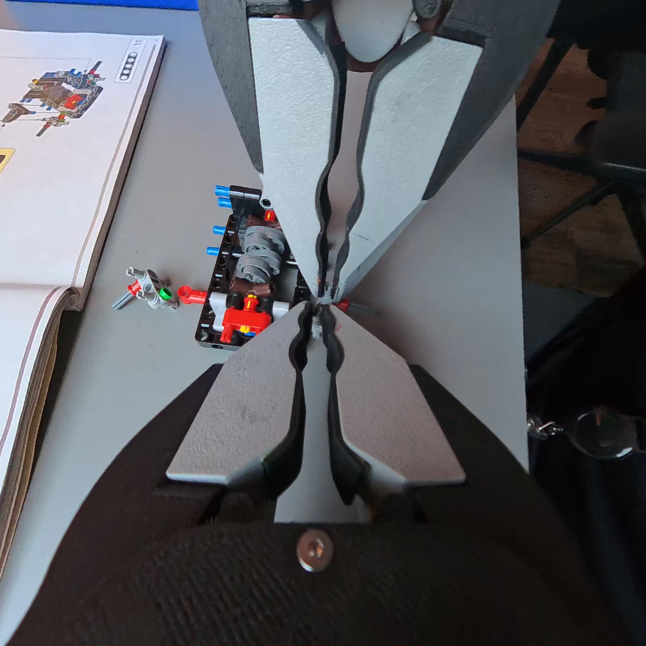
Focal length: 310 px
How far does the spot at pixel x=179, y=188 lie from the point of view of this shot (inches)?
Around 8.6 inches.
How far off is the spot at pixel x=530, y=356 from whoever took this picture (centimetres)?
About 28.5 centimetres.
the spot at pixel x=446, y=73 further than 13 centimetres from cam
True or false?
False.
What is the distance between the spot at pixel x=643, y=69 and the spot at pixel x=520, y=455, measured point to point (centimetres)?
Estimated: 102.9 centimetres.
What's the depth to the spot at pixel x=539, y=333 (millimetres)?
I'd say 293 millimetres.
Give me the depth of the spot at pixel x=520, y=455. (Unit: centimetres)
Maybe 15.3 centimetres.
